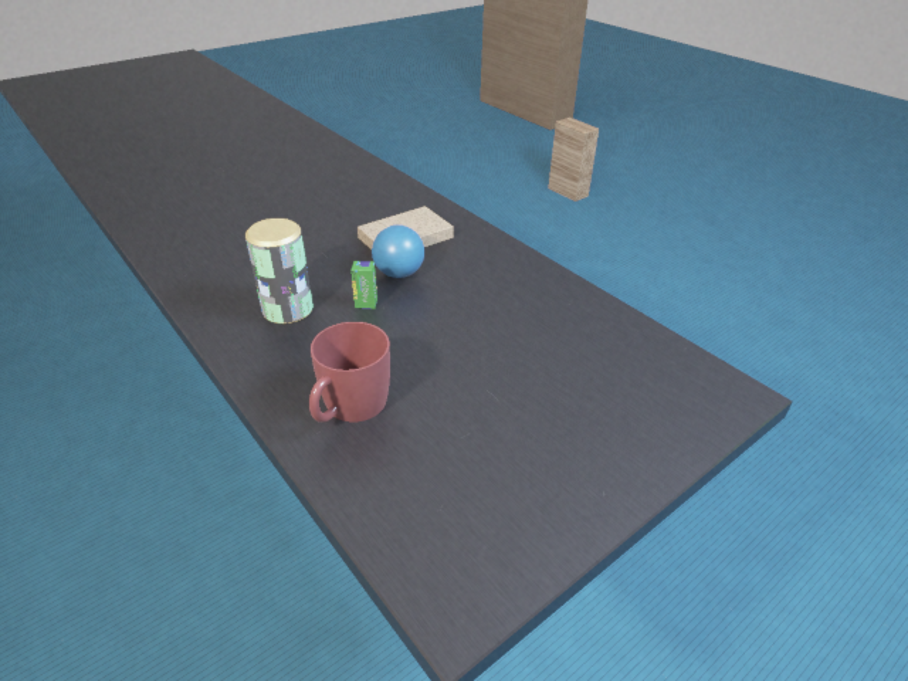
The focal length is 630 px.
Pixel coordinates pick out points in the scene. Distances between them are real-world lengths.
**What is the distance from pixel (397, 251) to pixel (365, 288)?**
2.8 in

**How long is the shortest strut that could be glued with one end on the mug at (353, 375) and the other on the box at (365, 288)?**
5.3 in

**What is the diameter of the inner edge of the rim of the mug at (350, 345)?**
3.1 in

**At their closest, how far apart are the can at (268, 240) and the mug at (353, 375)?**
5.1 in

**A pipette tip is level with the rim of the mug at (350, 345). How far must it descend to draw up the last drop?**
3.0 in

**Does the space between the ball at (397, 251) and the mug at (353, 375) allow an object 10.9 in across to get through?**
nope

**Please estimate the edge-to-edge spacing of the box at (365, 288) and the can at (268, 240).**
2.2 in

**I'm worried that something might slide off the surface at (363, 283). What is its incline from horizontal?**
90°

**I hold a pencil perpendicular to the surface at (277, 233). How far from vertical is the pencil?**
1°

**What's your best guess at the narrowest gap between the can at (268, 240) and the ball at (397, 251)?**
3.9 in

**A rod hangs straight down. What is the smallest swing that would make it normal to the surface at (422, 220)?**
0°

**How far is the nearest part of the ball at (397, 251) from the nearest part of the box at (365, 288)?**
1.3 in

